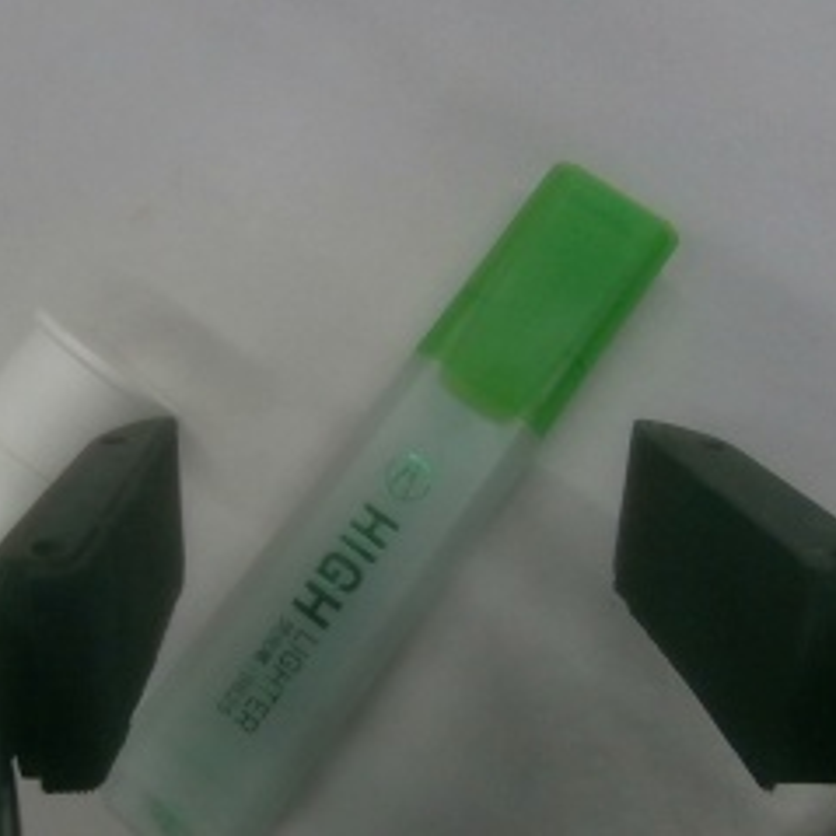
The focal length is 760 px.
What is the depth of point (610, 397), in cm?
12.6
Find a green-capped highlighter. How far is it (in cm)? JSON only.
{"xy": [414, 522], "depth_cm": 11.2}
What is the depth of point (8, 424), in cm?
10.8
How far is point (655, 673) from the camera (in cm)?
11.8
